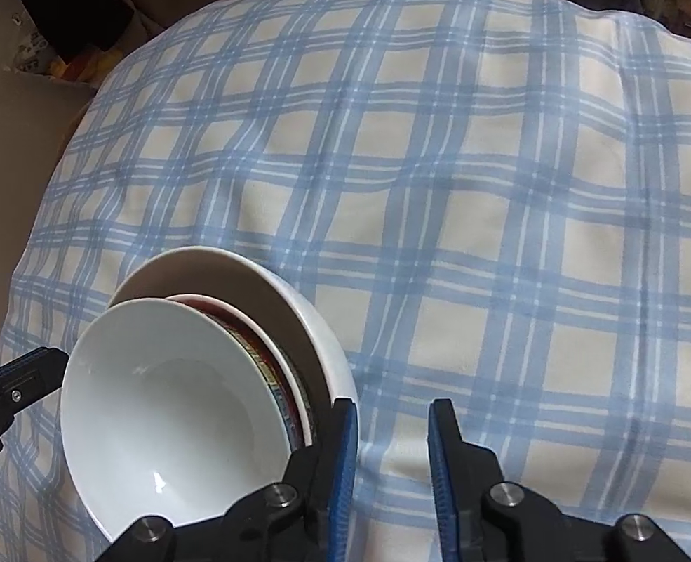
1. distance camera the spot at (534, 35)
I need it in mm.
210mm
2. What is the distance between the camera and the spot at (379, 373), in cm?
18.2cm
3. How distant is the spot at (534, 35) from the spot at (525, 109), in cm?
6.4cm
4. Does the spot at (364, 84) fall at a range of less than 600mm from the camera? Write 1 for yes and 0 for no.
1
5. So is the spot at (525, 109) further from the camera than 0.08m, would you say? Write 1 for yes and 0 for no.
1
